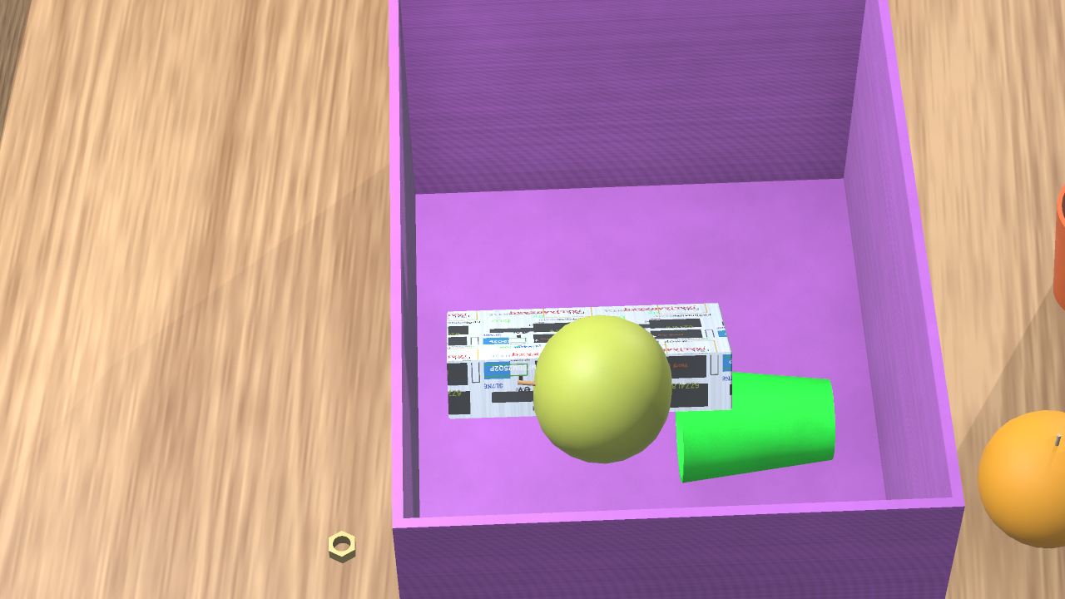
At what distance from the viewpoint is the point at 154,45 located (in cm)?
191.5

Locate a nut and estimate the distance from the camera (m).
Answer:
(339,540), 1.669 m

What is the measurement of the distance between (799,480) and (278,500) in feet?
1.065

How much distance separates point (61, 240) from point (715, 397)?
48.3 cm

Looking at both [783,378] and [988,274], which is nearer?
[783,378]

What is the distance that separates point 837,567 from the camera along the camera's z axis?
4.825 ft

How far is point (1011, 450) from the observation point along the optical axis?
162.2 cm

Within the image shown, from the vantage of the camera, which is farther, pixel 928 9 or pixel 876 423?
pixel 928 9

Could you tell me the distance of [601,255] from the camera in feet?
5.893

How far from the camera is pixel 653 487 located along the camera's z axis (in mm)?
1690

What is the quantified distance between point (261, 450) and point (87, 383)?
0.414ft

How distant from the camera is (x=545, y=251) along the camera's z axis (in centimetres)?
179.9

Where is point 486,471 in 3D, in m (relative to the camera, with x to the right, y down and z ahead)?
(-0.029, 0.107, 1.698)

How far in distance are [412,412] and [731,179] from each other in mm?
330

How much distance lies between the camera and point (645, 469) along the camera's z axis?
1.697 meters

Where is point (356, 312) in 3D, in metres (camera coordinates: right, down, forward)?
(-0.115, 0.008, 1.776)

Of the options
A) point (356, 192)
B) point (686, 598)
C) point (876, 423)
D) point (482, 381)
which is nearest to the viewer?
point (686, 598)

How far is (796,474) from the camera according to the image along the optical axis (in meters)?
1.694
